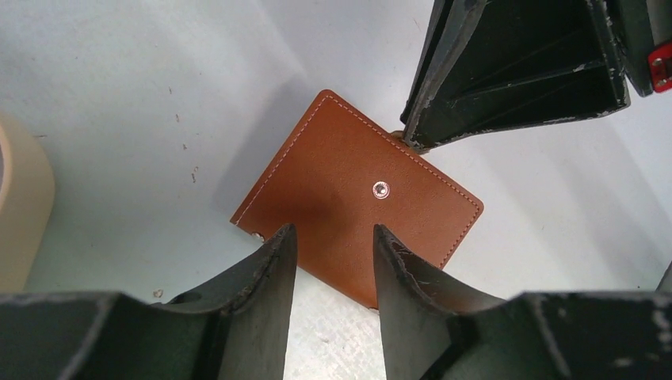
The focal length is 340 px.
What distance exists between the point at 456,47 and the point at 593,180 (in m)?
0.242

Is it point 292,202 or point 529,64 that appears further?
point 292,202

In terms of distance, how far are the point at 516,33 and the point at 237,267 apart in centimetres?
11.2

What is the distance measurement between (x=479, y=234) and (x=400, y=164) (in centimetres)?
9.3

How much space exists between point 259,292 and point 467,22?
0.095 meters

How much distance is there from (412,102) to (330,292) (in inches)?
4.22

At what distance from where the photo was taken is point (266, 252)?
0.353 ft

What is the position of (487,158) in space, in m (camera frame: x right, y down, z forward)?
(0.106, -0.023, 0.239)

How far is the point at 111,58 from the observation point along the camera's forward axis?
0.165 m

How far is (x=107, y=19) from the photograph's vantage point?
167mm

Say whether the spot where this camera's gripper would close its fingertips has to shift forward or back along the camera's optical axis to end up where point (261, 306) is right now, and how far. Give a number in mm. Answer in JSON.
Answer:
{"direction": "back", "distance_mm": 73}

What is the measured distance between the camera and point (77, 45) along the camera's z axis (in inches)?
6.31

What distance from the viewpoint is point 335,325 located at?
18.3 cm

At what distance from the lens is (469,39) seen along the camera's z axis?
112mm

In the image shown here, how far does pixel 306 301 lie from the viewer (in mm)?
180

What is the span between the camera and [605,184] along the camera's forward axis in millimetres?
281

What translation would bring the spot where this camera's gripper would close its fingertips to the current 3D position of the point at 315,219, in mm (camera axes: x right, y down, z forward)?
(-10, -4, 16)

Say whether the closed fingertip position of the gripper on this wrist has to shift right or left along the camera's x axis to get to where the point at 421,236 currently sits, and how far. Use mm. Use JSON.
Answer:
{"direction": "right", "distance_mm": 45}

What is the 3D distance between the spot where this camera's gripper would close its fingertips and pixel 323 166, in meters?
0.034

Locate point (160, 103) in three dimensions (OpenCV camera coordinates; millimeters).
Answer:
(-89, -44, 169)

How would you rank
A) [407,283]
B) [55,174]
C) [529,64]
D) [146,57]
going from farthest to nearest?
1. [146,57]
2. [55,174]
3. [529,64]
4. [407,283]

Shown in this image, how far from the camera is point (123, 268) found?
6.03 inches

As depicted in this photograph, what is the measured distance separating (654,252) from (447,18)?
31.0 cm

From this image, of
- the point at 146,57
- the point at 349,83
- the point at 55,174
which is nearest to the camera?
the point at 55,174

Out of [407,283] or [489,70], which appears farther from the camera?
[489,70]

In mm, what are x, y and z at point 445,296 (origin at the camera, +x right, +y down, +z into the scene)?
(23, 22, 72)
